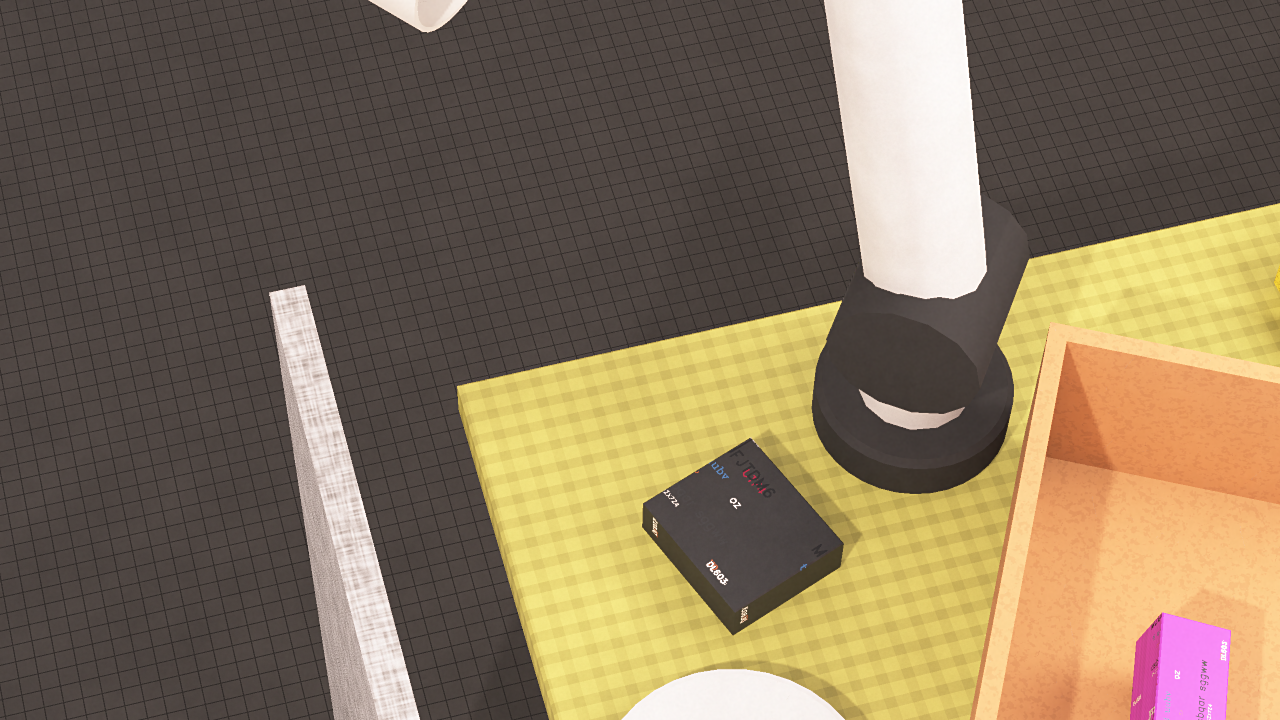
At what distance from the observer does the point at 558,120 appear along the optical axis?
2.864 m

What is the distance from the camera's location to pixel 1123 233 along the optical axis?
279.8 centimetres

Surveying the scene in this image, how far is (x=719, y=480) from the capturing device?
1662 mm

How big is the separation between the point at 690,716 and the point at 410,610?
988mm

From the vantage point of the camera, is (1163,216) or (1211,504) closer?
(1211,504)

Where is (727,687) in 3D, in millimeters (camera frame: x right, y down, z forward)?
(47, 178, 1598)

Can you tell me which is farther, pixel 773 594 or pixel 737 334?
pixel 737 334

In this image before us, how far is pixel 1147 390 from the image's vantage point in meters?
1.627

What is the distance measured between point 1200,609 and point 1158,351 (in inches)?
6.07

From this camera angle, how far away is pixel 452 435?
8.723 ft

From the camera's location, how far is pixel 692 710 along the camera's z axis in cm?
159.6

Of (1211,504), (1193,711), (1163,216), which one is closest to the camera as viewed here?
(1193,711)

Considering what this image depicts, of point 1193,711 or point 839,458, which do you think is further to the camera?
point 839,458

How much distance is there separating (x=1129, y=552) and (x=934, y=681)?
141mm

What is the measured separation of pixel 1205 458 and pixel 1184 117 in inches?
49.74

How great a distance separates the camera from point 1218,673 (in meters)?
1.562

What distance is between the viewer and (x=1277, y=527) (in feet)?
5.510

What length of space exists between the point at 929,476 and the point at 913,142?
0.265 m

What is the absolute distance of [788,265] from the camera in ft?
9.090

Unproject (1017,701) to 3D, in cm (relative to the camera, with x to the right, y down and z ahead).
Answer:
(20.7, 18.7, 161.4)

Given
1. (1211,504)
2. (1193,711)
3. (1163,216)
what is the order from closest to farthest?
1. (1193,711)
2. (1211,504)
3. (1163,216)

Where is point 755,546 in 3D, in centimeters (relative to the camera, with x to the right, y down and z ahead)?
(6.4, 10.4, 163.8)

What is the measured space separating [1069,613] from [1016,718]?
7.4cm
